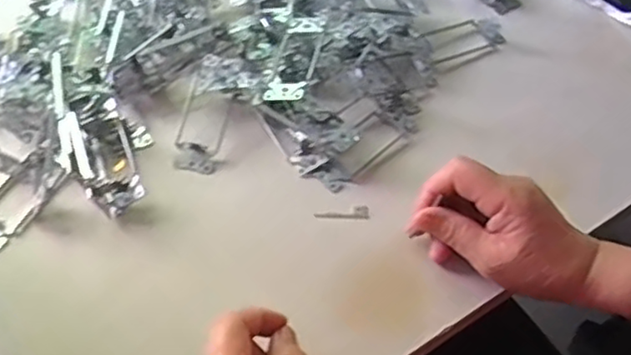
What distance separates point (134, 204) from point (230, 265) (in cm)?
9.0

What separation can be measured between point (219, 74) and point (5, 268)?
0.745 ft

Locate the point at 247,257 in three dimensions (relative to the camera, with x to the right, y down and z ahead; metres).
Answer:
(-0.052, 0.062, 0.514)

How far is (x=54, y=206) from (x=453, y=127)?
33.5 centimetres

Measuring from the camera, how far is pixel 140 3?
25.63 inches

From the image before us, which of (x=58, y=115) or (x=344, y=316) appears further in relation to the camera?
(x=58, y=115)

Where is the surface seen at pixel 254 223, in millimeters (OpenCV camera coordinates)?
(-47, 36, 521)

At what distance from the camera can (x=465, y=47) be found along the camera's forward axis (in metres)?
0.635

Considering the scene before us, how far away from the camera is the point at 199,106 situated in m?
0.577

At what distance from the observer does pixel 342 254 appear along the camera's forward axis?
1.671ft

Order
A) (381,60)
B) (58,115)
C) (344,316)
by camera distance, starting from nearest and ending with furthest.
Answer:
(344,316) → (58,115) → (381,60)

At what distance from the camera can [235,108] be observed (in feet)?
1.915

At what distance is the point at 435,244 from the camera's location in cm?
48.3

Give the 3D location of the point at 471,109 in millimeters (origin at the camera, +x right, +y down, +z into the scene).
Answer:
(143, -62, 604)

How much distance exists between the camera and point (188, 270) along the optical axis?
0.511 m

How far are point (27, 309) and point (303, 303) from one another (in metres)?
0.197

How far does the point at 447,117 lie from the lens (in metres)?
0.589

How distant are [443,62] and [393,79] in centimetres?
5.4

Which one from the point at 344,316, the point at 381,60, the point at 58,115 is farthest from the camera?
the point at 381,60

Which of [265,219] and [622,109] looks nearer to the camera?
[265,219]

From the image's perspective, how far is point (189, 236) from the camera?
519 mm

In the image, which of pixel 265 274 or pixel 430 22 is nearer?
pixel 265 274

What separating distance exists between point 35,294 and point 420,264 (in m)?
0.282
